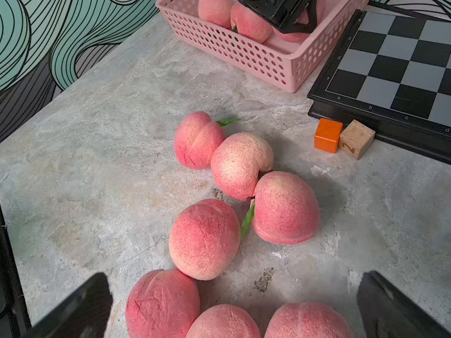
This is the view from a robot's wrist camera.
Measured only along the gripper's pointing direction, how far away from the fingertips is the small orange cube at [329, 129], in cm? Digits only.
23.7
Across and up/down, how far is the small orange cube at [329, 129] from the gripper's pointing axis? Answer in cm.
right by 12.6, down by 4.4
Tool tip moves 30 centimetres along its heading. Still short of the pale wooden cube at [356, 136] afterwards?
Nope
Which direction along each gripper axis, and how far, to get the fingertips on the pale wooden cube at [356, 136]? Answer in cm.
right by 15.3, down by 4.6, forward by 21.9
